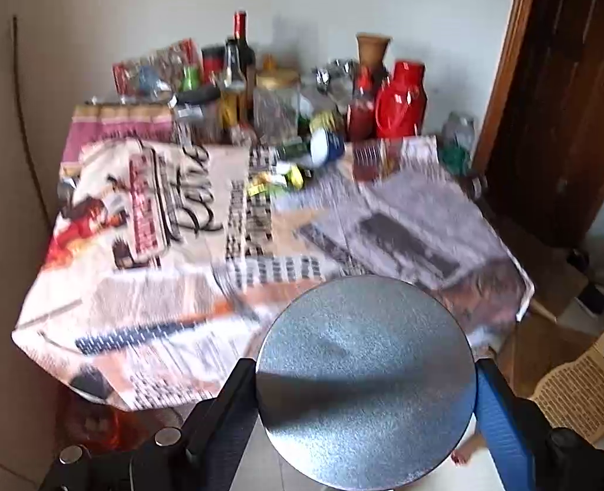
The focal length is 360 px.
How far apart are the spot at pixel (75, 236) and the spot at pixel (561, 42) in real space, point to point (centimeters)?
approx 210.4 cm

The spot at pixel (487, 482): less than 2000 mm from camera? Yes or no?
yes

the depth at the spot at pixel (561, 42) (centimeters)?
I'd say 128.4 cm.

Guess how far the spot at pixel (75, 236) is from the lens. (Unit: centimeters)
It's 54.6 cm away.

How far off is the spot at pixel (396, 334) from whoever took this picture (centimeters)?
I'd estimate 10.4 cm.

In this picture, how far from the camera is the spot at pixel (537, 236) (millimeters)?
I'd say 1809 mm.

